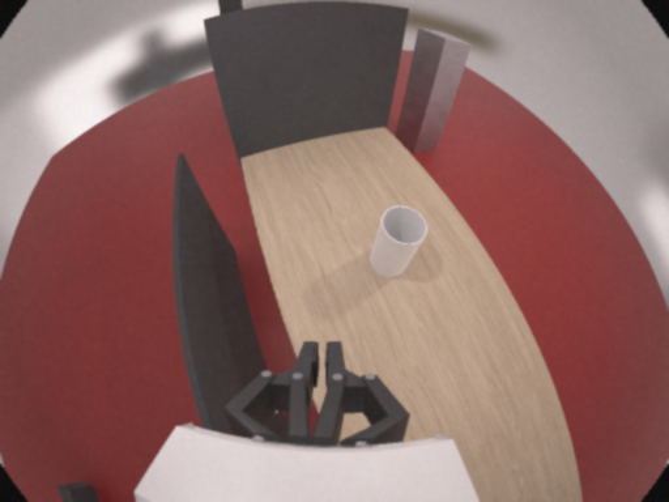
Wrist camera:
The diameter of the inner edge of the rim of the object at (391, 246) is 9.7 centimetres.
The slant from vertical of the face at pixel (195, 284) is 0°.
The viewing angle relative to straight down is 30°.
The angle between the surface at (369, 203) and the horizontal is 0°.
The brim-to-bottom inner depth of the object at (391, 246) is 15.8 centimetres.
